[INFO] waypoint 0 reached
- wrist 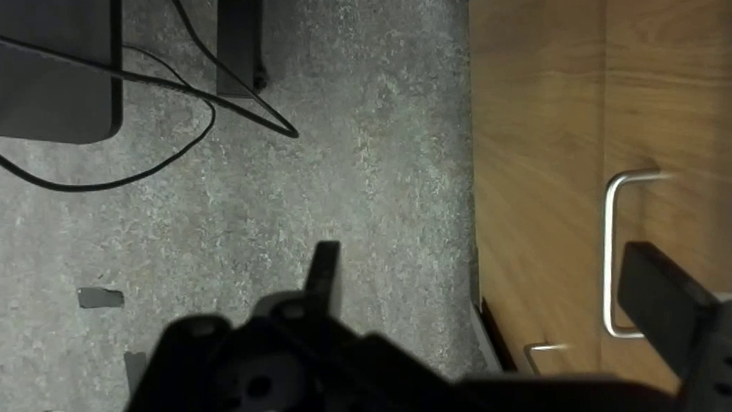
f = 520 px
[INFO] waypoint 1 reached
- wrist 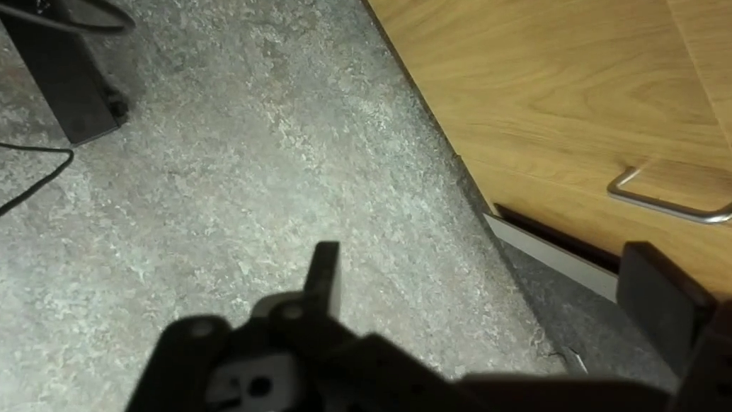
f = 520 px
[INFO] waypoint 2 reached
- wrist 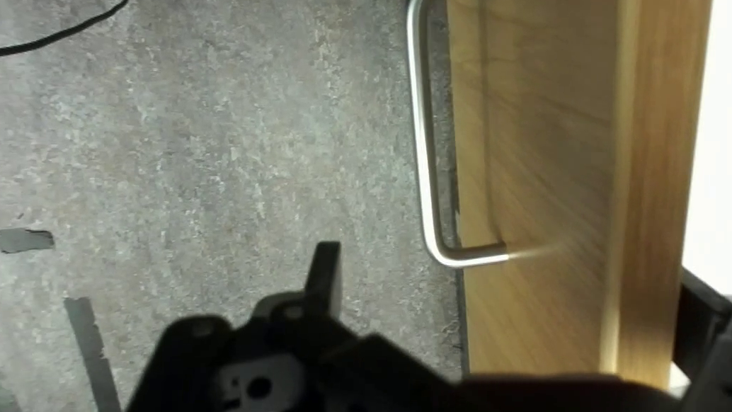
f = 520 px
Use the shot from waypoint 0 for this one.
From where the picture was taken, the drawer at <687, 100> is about 0.271 metres away.
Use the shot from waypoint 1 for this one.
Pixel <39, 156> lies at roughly 0.748 metres from the camera.
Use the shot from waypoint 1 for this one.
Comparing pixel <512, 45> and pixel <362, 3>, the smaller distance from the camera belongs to pixel <512, 45>.
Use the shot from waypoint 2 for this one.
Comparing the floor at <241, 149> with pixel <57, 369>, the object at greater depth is pixel <57, 369>.
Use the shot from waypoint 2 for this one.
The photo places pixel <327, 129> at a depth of 0.880 metres.
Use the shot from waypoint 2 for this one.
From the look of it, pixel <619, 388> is 0.094 metres from the camera.
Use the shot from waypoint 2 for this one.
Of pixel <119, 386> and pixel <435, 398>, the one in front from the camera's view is pixel <435, 398>.
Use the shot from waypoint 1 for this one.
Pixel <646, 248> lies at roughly 0.146 metres from the camera.
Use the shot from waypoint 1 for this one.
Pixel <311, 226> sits 0.836 metres from the camera.
